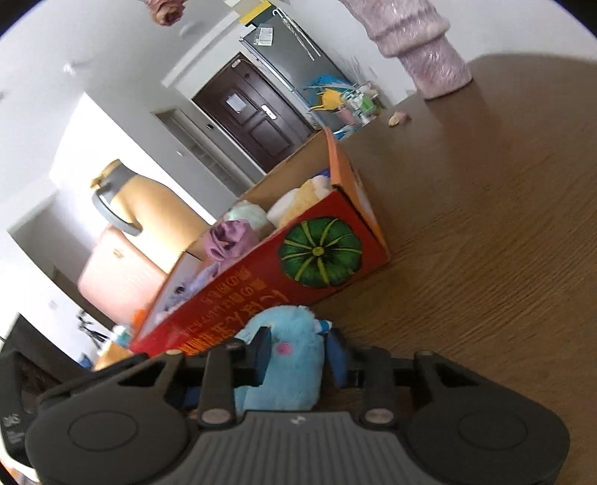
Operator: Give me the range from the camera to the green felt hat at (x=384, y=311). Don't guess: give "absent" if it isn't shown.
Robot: absent
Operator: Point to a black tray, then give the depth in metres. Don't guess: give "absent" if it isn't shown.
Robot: absent
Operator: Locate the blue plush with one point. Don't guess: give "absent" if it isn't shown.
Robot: (x=284, y=358)
